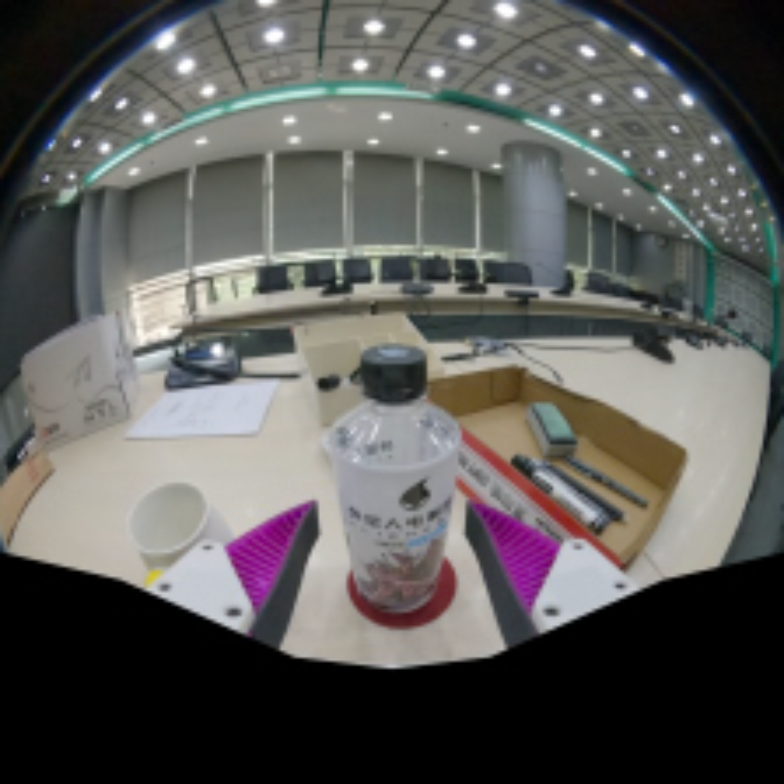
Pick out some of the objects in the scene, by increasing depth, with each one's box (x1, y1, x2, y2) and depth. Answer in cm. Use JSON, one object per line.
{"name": "clear plastic bottle", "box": [326, 343, 462, 612], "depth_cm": 12.8}
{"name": "white cup", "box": [130, 483, 234, 570], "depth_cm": 18.7}
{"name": "red round coaster", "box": [346, 560, 458, 630], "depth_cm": 20.1}
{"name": "cardboard box tray", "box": [427, 368, 686, 564], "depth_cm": 48.8}
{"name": "white paper sheet", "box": [126, 382, 280, 438], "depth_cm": 49.9}
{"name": "beige box", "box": [294, 315, 444, 427], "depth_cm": 51.3}
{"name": "black office chair", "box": [584, 273, 609, 294], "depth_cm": 313.7}
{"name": "black office chair", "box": [256, 266, 290, 294], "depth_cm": 418.5}
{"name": "black office chair", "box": [304, 259, 336, 287], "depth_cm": 457.8}
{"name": "black office chair", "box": [343, 259, 374, 284], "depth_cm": 478.3}
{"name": "black office chair", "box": [382, 256, 413, 284], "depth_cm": 485.1}
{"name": "black office chair", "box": [420, 256, 452, 284], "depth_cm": 516.4}
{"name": "black office chair", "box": [455, 259, 480, 284], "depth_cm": 570.7}
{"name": "black office chair", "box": [483, 259, 532, 284], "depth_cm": 588.8}

